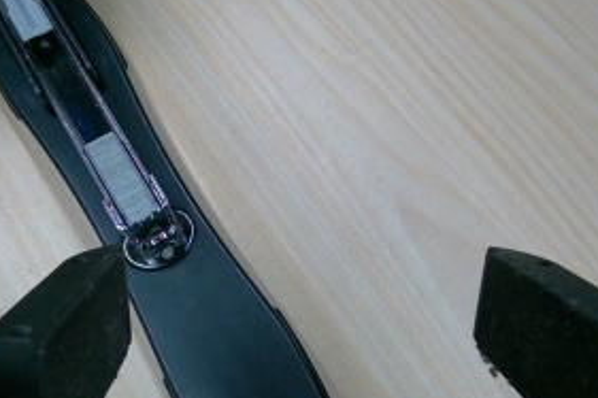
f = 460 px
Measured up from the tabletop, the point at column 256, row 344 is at 1.6 cm.
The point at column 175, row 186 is 1.6 cm above the tabletop.
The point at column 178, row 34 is 0.0 cm above the tabletop.
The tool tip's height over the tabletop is 7.8 cm.
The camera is 18.7 cm above the tabletop.
